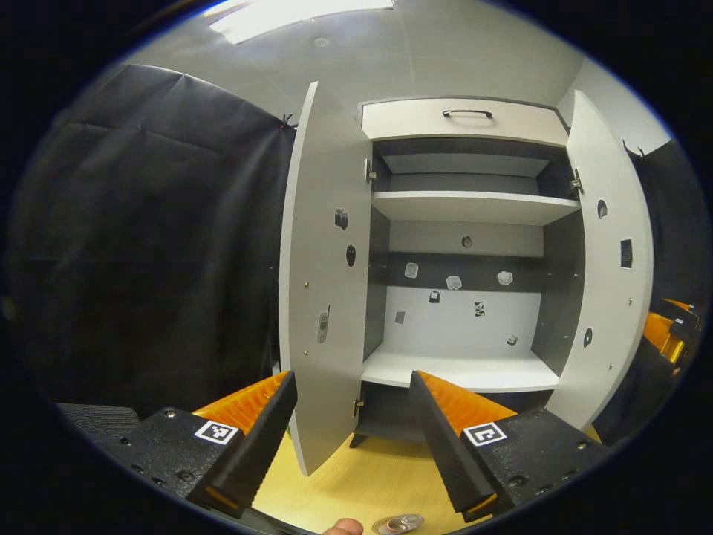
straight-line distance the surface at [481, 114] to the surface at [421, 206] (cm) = 30.2
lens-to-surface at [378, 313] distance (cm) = 64.3
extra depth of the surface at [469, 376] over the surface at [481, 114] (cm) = 9.4
